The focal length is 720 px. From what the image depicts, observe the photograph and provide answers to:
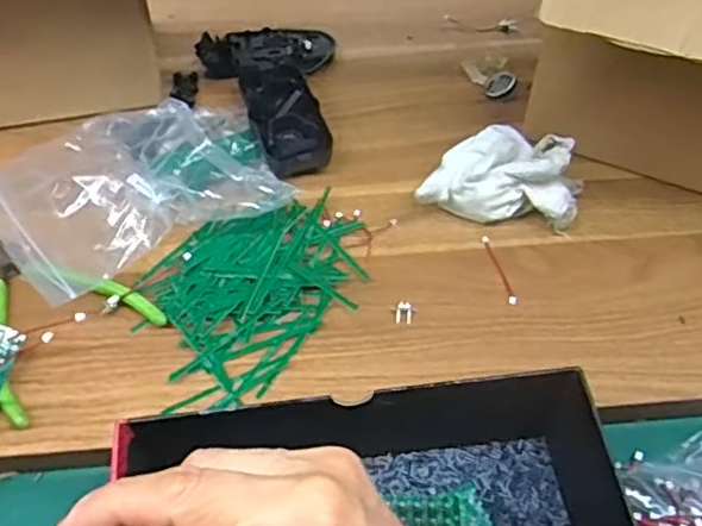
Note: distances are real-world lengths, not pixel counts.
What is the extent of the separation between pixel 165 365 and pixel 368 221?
0.563 feet

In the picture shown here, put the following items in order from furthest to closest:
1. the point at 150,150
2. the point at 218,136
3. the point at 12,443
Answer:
the point at 218,136
the point at 150,150
the point at 12,443

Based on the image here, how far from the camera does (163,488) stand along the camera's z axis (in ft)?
0.718

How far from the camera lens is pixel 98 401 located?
1.404 feet

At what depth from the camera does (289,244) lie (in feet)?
1.616

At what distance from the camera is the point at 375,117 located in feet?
1.915

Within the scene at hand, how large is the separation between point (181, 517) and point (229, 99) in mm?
435

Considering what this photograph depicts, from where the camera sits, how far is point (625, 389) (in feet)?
1.444

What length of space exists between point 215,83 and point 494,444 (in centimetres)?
37.0

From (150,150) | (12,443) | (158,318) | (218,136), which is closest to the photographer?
(12,443)

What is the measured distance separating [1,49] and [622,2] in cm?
42.3

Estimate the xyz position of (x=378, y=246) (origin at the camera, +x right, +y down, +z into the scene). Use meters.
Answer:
(0.019, -0.011, 0.501)

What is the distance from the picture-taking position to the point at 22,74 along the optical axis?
538 millimetres

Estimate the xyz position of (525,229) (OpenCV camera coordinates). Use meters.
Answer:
(0.123, -0.024, 0.511)

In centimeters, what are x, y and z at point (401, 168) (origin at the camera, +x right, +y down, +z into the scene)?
(3.8, -7.1, 54.5)

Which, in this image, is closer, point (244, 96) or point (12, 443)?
point (12, 443)

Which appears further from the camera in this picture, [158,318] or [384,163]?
[384,163]

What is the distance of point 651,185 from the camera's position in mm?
537

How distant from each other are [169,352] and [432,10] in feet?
1.355

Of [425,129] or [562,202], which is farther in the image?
[425,129]

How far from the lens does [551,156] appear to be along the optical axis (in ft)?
1.573

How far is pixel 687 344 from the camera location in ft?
1.501

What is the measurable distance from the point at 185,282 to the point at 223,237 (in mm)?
46
